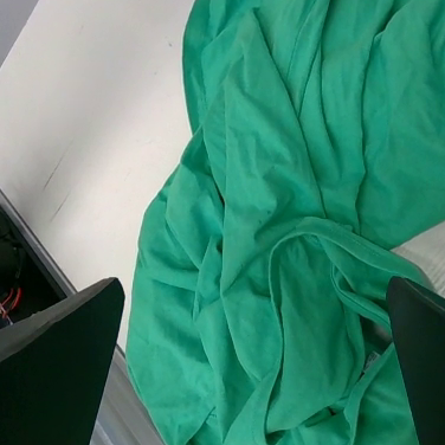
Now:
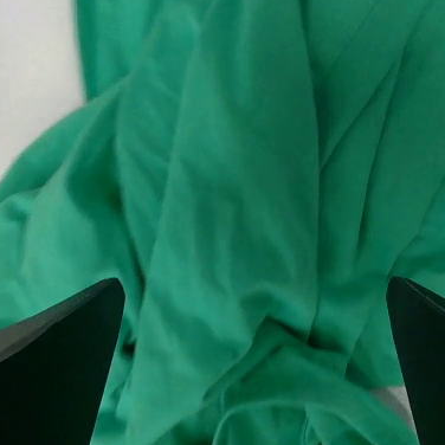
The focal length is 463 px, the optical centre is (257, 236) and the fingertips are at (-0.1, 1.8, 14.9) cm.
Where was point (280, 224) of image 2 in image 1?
[276, 136]
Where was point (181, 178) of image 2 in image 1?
[230, 136]
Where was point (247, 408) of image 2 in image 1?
[282, 243]
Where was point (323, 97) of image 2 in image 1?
[288, 82]
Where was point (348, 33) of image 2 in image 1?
[290, 51]
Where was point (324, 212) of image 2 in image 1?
[306, 135]
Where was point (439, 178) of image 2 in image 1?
[358, 94]
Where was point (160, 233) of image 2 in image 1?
[227, 171]
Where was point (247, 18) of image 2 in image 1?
[245, 62]
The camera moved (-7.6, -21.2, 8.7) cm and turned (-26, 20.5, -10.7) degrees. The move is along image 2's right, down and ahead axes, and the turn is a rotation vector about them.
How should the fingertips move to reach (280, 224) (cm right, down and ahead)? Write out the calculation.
Same point in image 1: (276, 136)
Lens distortion: small
Corrected for the turn = (276, 136) rotated by (26, -20.5, 10.7) degrees = (135, -153)
Disparity in y = -153 - 224 = -377 px
Pixels from centre = -153 - 236 = -389 px
Depth = (focal length * move down - pixels from centre * move ahead) / disparity = (463 * (-21.2) - (-389) * 8.7) / (-377) = (-9815.6 - (-3384.3)) / (-377) = -6431.3 / (-377) = 17.1 cm
Right of the camera = (x - centre x) * depth / focal length = (280 - 257) * 17.1 / 463 = 0.8 cm
Down from the camera = (y - centre y) * depth / focal length = (224 - 236) * 17.1 / 463 = -0.4 cm
Offset = (right, down, depth) - fingertips = (0.8, -0.4, 17.1) - (-0.1, 1.8, 14.9) = (0.9, -2.2, 2.2) cm
Between the fingers? no
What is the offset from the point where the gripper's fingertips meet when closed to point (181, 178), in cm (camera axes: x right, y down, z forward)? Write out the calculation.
Same point in image 1: (230, 136)
Lens distortion: small
Corrected for the turn = (230, 136) rotated by (26, -20.5, 10.7) degrees = (71, -179)
Disparity in y = -179 - 178 = -357 px
Pixels from centre = -179 - 236 = -415 px
Depth = (focal length * move down - pixels from centre * move ahead) / disparity = (463 * (-21.2) - (-415) * 8.7) / (-357) = (-9815.6 - (-3610.5)) / (-357) = -6205.1 / (-357) = 17.4 cm
Right of the camera = (x - centre x) * depth / focal length = (181 - 257) * 17.4 / 463 = -2.9 cm
Down from the camera = (y - centre y) * depth / focal length = (178 - 236) * 17.4 / 463 = -2.2 cm
Offset = (right, down, depth) - fingertips = (-2.9, -2.2, 17.4) - (-0.1, 1.8, 14.9) = (-2.8, -4.0, 2.5) cm
Between the fingers? no
